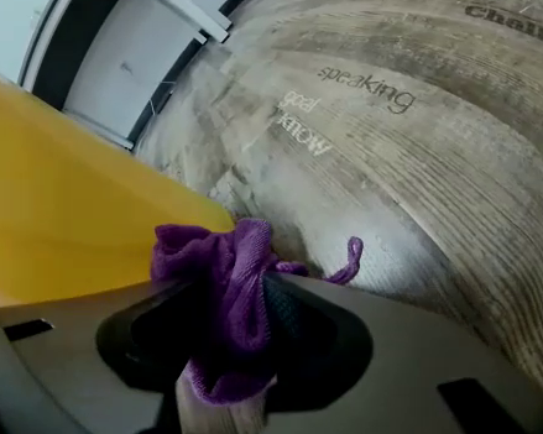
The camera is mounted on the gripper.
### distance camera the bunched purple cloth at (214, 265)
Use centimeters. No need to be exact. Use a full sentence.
From the viewpoint of this photo, the bunched purple cloth at (214, 265) is 11 centimeters away.

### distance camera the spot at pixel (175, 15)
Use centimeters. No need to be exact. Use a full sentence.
From the viewpoint of this photo, the spot at pixel (175, 15) is 72 centimeters away.

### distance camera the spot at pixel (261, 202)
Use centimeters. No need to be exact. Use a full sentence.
From the viewpoint of this photo, the spot at pixel (261, 202) is 19 centimeters away.

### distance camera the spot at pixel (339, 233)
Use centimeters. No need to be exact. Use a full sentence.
From the viewpoint of this photo, the spot at pixel (339, 233) is 13 centimeters away.

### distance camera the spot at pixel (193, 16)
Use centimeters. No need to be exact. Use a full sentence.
From the viewpoint of this photo, the spot at pixel (193, 16) is 44 centimeters away.

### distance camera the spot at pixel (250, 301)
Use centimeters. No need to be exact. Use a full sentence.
From the viewpoint of this photo, the spot at pixel (250, 301) is 10 centimeters away.

